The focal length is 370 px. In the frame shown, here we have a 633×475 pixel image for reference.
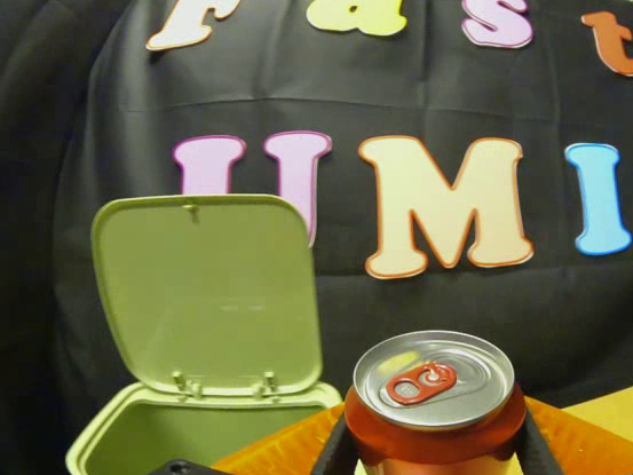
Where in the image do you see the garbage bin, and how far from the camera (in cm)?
[188,434], 28.6 cm

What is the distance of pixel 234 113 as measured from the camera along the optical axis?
0.662m

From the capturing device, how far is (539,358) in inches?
24.60

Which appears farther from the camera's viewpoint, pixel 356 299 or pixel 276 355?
pixel 356 299

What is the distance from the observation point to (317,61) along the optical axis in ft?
2.161

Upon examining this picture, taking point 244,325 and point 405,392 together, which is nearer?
point 405,392

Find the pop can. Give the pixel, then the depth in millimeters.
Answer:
[434,428], 90 millimeters

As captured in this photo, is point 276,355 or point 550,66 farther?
point 550,66

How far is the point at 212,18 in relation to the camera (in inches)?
26.57

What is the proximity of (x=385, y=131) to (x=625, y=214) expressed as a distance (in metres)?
0.571

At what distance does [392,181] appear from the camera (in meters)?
0.646

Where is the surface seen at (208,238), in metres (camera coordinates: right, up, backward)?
(-0.083, -0.002, -0.267)

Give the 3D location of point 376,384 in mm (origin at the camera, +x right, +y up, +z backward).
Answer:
(16, -54, -109)

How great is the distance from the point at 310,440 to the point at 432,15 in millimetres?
878

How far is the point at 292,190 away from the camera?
2.123 feet

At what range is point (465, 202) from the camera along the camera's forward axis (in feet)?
2.087

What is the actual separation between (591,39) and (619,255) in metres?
0.632

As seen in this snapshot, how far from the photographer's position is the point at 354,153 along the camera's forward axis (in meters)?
0.649

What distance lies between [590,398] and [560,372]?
0.150 metres
